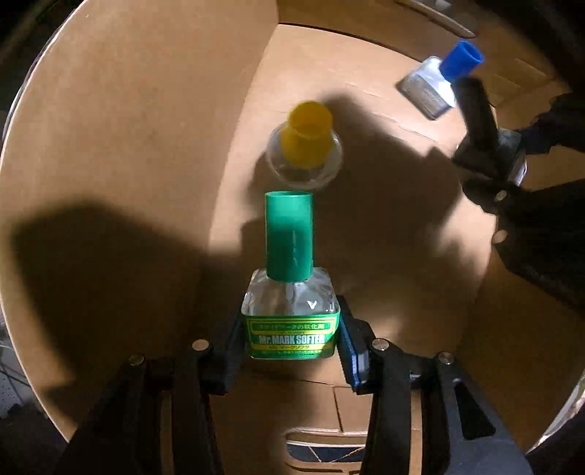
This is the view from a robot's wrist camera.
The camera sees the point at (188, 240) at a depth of 0.136 m.
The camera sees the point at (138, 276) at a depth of 0.090 m.
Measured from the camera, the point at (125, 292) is 0.081 m away.
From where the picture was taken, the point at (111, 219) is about 0.066 m away.
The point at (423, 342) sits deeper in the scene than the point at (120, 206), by 0.106 m.
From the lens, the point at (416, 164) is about 0.158 m away.
